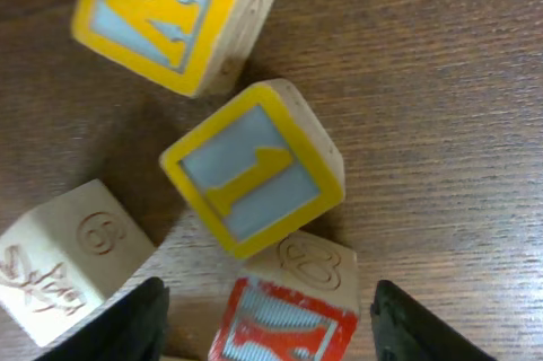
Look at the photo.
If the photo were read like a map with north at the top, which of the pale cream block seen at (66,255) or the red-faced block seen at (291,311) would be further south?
the red-faced block
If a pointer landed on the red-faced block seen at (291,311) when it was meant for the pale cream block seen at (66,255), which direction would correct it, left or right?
left
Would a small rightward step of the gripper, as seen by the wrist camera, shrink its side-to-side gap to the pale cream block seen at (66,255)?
no
